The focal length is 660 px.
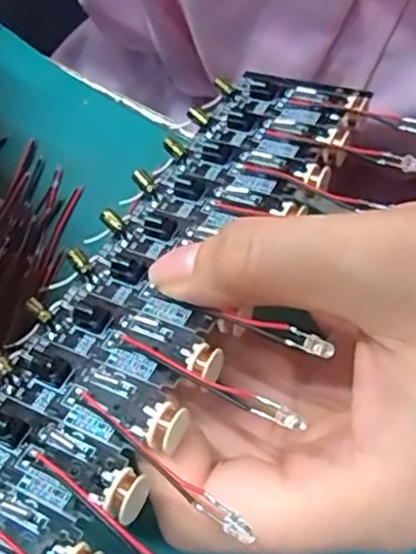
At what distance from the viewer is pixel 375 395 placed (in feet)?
0.408

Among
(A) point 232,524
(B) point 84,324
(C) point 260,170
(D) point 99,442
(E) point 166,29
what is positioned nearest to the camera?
(A) point 232,524

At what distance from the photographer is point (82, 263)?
159mm

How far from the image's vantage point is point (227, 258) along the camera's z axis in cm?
13.3

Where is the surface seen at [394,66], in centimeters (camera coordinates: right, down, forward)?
(6.0, -6.8, 21.5)

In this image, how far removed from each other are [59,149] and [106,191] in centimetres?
2.4

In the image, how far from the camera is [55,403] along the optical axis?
13.7cm

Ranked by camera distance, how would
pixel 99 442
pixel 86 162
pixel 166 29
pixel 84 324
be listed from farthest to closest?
pixel 166 29 > pixel 86 162 > pixel 84 324 > pixel 99 442

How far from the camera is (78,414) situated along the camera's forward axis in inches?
5.32

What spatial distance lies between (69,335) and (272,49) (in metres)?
0.138

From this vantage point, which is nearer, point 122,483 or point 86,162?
point 122,483

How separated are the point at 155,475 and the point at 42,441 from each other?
0.024 m

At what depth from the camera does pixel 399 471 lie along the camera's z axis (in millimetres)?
117

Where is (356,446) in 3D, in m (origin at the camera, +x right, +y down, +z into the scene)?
(0.027, 0.031, 0.121)

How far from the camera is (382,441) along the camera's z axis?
11.9 centimetres

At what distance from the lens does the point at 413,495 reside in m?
0.116

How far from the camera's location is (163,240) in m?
0.167

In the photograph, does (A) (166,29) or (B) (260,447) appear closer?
(B) (260,447)

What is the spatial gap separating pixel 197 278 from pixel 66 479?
0.161 feet

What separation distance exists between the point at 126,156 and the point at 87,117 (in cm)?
2.4

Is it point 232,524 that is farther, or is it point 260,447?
point 260,447

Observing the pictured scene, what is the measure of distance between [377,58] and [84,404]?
0.152 meters

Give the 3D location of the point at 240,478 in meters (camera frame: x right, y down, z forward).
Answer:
(0.006, 0.039, 0.128)
